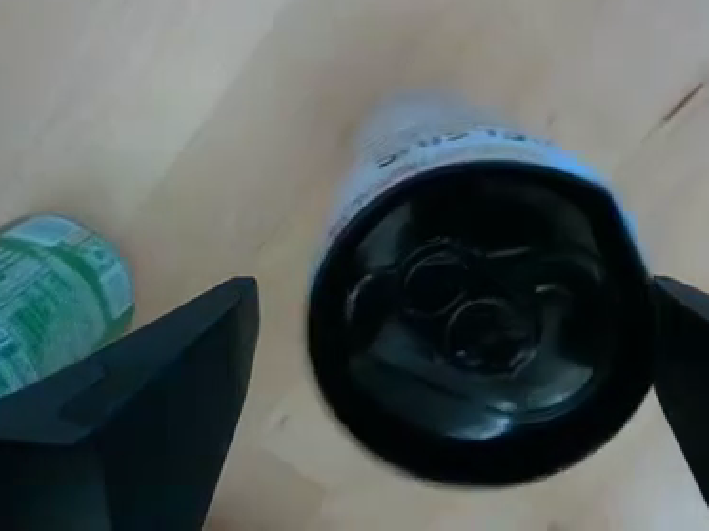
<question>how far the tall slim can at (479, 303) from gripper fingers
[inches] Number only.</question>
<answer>0.4</answer>
